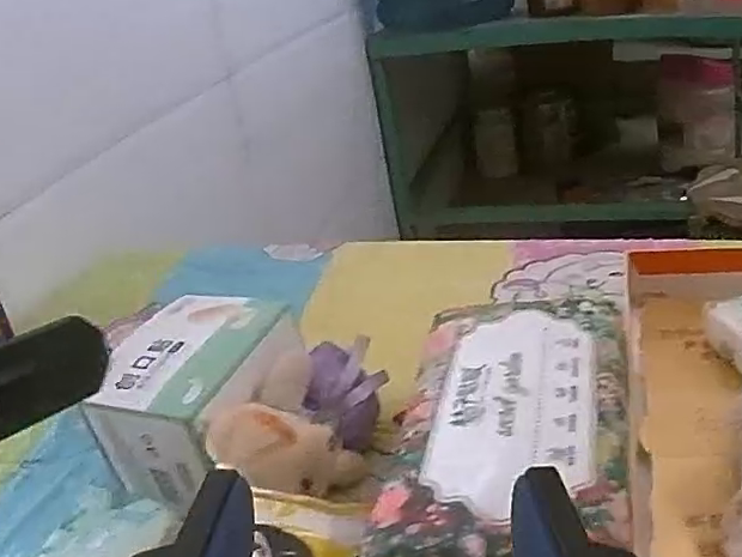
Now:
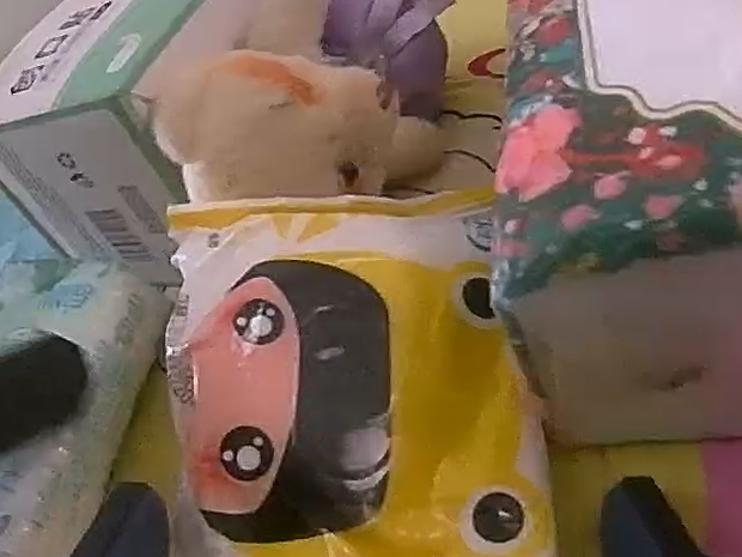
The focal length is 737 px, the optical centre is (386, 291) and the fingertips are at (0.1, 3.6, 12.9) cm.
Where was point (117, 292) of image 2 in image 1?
[165, 521]
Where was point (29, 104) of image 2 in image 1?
[129, 401]
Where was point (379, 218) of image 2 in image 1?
[319, 512]
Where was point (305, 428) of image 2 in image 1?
out of view
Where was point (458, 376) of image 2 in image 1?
out of view
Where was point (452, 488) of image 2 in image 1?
out of view
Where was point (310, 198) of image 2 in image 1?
[284, 493]
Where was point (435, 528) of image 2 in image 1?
out of view
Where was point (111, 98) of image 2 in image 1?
[184, 419]
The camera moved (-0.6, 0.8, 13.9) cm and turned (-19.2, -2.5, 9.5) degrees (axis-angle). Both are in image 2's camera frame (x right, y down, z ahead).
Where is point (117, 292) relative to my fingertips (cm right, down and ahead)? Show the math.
Same point in image 1: (165, 521)
Lens distortion: noticeable, but triangulation still works here
Corrected for the turn = (165, 521) rotated by (19.2, 2.5, -9.5) degrees = (229, 295)
Disparity in x = 229 - 117 = 112 px
Pixels from centre = 229 - 386 = -157 px
Depth = (focal length · move right - pixels from centre · move ahead) / disparity = (737 · (-0.6) - (-157) · 13.9) / 112 = (-442.2 - (-2182.3)) / 112 = 1740.1 / 112 = 15.5 cm
Right of the camera ≈ -5.9 cm
Down from the camera ≈ 0.0 cm
From the fingertips = (right, down, depth) - fingertips = (-5.9, 0.0, 15.5) - (0.1, 3.6, 12.9) = (-6.0, -3.6, 2.6) cm
Between the fingers? no
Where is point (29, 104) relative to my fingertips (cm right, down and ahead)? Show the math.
Same point in image 1: (129, 401)
Lens distortion: too large to triangulate
Estimated depth ≈ 16.0 cm
Right of the camera ≈ -8.7 cm
Down from the camera ≈ -4.5 cm
From the fingertips = (right, down, depth) - fingertips = (-8.7, -4.5, 16.0) - (0.1, 3.6, 12.9) = (-8.8, -8.1, 3.1) cm
Between the fingers? no
